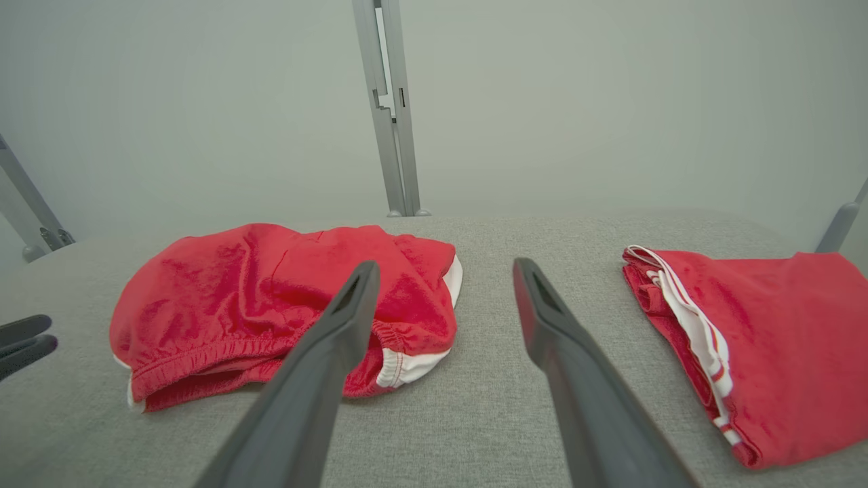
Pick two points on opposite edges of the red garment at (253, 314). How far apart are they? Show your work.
Real size: about 24.8 cm
Endpoints: (111, 324), (454, 300)
Apparent size = sqrt((454 - 111)^2 + (324 - 300)^2) = 344 px
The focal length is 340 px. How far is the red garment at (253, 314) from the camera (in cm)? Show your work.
Depth = focal length * real size / apparent size = 340 * 24.8 / 344 = 24.5 cm
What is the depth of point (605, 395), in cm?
6.4
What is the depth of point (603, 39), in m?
0.582
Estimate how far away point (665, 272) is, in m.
0.267
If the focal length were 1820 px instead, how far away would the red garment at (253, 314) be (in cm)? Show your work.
Depth = focal length * real size / apparent size = 1820 * 24.8 / 344 = 131.2 cm
